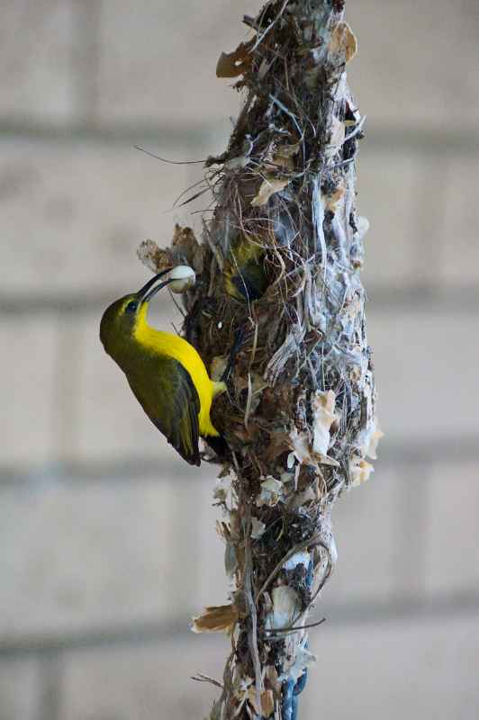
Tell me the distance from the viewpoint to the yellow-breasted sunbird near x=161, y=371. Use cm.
57.2
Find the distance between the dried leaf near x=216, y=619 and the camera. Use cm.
55.5
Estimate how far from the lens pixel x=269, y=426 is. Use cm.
54.8
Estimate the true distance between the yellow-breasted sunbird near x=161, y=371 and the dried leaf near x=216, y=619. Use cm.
10.4
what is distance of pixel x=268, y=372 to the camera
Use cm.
54.8
